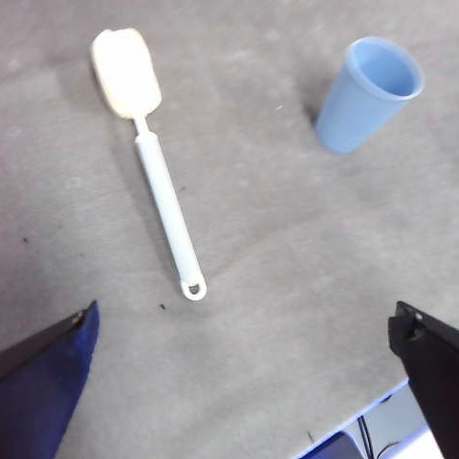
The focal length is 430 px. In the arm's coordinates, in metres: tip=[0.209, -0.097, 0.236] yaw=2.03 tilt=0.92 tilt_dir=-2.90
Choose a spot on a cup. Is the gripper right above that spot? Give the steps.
Cup: pixel (353, 109)
Going straight down, the gripper lands at: (163, 418)
Offset right in the image ≈ 0.154 m
Offset up in the image ≈ 0.282 m
Image right, in the arm's axes = (cos(yaw), sin(yaw)) = (cos(2.03), sin(2.03)) = (-0.443, 0.896)
Image up, in the arm's axes = (-sin(yaw), cos(yaw)) = (-0.896, -0.443)
Move = offset right × image right + offset up × image up = 0.154 × (-0.443, 0.896) + 0.282 × (-0.896, -0.443) = (-0.321, 0.013) m
Goal = tip + move = (0.209, -0.097) + (-0.321, 0.013) = (-0.112, -0.084) m
Length of the move = √((-0.321)² + 0.013²) = 0.321 m
Lined up (within 0.02 m)? 0.321 ≥ 0.02, so no
